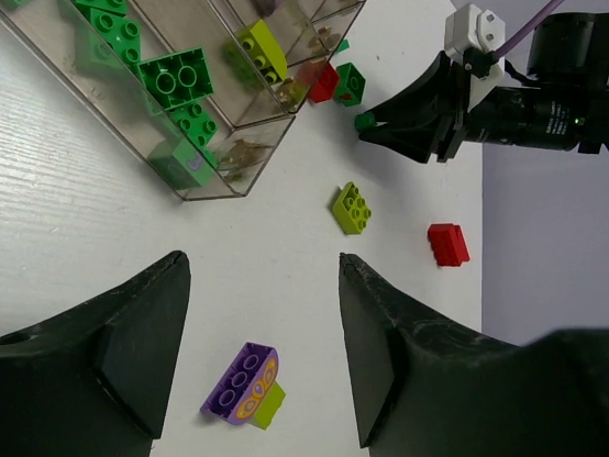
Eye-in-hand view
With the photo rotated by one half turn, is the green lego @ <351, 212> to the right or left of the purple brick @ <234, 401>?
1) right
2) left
2

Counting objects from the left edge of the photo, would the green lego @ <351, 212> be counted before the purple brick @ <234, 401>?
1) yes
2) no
2

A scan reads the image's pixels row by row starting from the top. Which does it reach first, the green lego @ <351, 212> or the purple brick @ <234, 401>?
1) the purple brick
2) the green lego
2

